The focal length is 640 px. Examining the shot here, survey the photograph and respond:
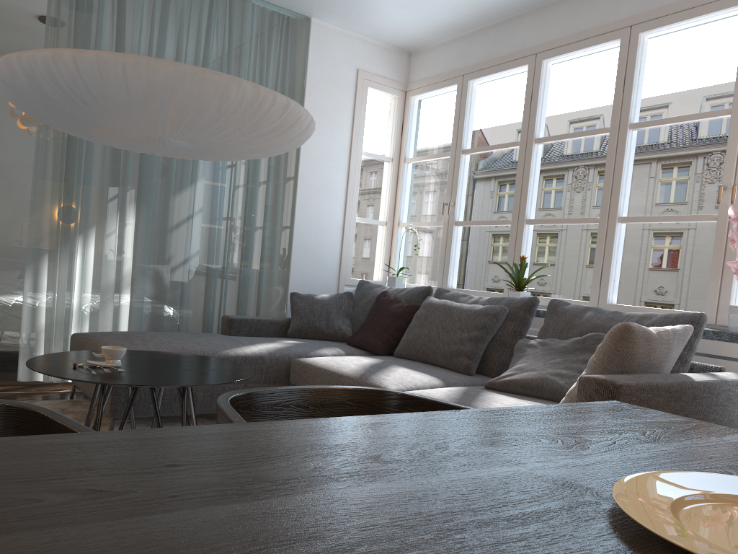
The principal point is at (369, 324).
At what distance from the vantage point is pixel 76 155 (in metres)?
3.95

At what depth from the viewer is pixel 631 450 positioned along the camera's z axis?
952mm

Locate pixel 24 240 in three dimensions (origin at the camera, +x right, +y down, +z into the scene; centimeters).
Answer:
(-207, -51, 383)

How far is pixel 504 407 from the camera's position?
1202 mm

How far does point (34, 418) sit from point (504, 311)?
2.85m

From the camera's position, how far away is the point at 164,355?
2819 millimetres

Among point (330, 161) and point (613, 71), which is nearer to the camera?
point (330, 161)

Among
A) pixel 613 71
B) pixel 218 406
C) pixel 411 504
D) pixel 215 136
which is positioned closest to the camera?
pixel 411 504

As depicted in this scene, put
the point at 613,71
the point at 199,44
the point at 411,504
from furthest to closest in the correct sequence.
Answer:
1. the point at 613,71
2. the point at 199,44
3. the point at 411,504

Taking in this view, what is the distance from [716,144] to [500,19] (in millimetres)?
58112

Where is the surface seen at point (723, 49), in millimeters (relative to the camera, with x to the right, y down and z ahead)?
(13081, -10167, 23535)

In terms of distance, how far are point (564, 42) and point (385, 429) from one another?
383cm

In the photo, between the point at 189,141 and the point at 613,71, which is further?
the point at 613,71

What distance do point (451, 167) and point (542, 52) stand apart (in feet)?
3.37

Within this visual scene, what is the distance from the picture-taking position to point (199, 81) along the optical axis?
247 centimetres

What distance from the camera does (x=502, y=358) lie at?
3.42m

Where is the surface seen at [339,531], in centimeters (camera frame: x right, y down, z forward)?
(-3, 18, 55)

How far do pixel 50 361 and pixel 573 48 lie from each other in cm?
347

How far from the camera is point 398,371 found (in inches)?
129

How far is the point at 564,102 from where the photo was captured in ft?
90.7

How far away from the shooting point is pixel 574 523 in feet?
2.04

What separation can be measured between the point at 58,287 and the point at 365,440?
145 inches

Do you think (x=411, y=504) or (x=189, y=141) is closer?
(x=411, y=504)
